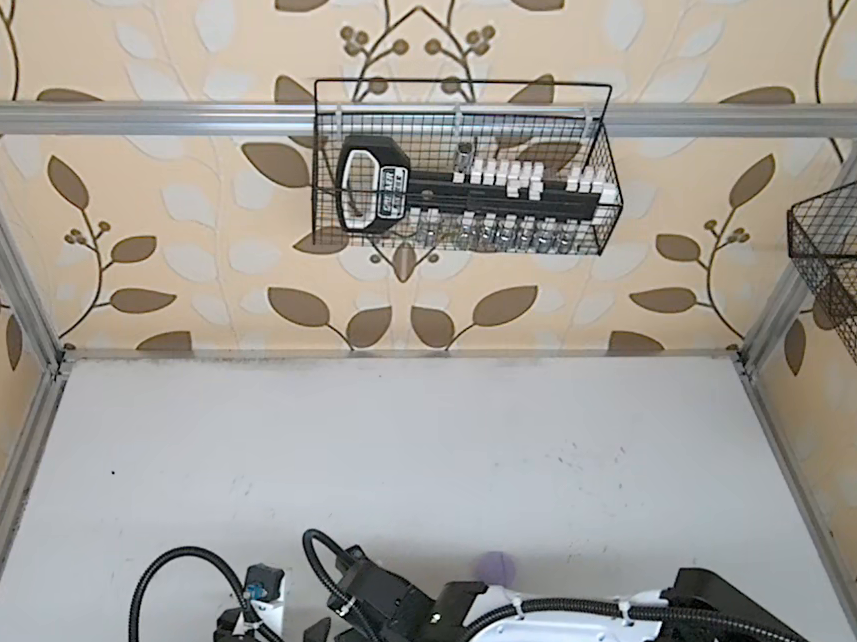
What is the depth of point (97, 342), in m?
1.253
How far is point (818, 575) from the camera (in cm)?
97.7
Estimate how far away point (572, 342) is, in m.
1.239
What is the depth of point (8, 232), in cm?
108.9
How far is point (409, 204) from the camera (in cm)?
86.7
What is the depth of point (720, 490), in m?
1.059
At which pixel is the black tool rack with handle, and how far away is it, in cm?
(378, 187), 84.7 cm
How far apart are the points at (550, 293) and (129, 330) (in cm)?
69.2
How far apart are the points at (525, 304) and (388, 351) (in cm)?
23.9
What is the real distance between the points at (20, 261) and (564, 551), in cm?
90.8
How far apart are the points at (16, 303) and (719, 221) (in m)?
1.075
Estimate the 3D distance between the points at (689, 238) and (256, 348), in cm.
69.9
